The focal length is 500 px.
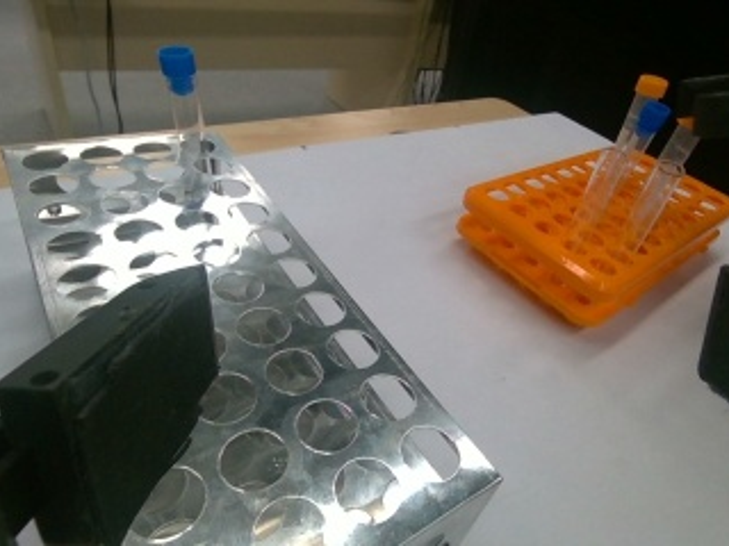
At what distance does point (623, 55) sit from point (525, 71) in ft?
1.079

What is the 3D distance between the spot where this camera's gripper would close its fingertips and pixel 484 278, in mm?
247

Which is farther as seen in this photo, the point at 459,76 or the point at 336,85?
the point at 336,85

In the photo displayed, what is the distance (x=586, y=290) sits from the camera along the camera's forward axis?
289 mm

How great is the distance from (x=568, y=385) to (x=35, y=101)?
224.7cm

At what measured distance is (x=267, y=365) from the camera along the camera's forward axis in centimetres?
17.0

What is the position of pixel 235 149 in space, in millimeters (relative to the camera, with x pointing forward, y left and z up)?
(478, 120, 117)

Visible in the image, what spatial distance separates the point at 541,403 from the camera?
26.8 centimetres

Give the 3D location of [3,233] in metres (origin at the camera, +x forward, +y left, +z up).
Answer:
(0.311, 0.214, 0.024)

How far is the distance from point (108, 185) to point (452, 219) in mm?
252

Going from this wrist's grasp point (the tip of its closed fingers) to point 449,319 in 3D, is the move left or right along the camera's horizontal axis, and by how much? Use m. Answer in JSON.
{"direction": "right", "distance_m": 0.036}

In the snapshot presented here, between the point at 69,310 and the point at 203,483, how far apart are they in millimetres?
83

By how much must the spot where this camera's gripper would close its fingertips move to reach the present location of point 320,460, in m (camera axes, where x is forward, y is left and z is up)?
(0.036, 0.032, -0.053)

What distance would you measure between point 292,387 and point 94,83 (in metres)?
1.548

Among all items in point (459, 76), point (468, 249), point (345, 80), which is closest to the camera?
point (468, 249)

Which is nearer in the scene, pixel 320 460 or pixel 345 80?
pixel 320 460

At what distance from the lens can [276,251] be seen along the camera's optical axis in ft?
0.718

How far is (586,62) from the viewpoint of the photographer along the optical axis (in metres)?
1.262

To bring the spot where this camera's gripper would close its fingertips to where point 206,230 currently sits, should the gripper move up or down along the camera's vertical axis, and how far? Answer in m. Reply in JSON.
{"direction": "up", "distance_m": 0.020}

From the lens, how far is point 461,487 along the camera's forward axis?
0.146 metres

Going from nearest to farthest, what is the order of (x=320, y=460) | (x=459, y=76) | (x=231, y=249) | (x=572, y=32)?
(x=320, y=460) → (x=231, y=249) → (x=572, y=32) → (x=459, y=76)

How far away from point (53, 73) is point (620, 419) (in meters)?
1.583

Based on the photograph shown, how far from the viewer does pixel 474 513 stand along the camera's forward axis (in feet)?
0.519

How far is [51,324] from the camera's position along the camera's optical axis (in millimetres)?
172

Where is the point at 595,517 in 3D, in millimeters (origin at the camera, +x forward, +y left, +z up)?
(220, -107, -114)

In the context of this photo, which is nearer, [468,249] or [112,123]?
[468,249]

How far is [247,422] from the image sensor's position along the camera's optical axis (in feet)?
0.499
